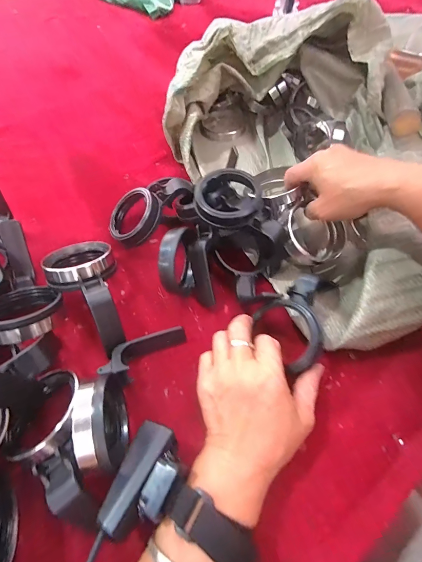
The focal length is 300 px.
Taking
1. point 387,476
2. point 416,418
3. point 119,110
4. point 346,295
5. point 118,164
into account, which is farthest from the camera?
point 119,110

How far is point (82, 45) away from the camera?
0.661 m

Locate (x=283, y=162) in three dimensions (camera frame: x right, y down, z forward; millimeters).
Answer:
(107, -175, 442)

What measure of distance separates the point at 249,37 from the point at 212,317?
1.396 feet

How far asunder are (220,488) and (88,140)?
496 mm

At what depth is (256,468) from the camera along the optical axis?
213 mm

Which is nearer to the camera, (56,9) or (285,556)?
(285,556)

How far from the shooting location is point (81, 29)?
70.0cm

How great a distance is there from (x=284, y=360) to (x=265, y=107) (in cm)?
43.5

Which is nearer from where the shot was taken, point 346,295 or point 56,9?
point 346,295

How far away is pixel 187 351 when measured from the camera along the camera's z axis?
30.4 cm

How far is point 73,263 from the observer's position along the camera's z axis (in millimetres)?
325

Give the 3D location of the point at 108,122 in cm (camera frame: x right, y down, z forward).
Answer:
(-17.2, -26.7, 49.9)

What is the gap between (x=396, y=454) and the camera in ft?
0.877

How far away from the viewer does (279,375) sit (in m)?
0.233

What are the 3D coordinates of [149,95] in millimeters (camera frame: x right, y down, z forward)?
(-113, -345, 549)

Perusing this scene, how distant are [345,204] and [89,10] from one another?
0.882 meters

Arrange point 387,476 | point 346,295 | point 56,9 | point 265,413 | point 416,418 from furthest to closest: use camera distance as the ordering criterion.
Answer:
point 56,9 > point 346,295 > point 416,418 > point 387,476 > point 265,413

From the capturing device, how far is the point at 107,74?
60.4 centimetres

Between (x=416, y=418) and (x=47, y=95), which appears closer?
(x=416, y=418)

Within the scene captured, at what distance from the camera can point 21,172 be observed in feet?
1.395

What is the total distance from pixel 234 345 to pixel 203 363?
0.037m

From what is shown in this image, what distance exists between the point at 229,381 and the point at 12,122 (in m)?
0.558
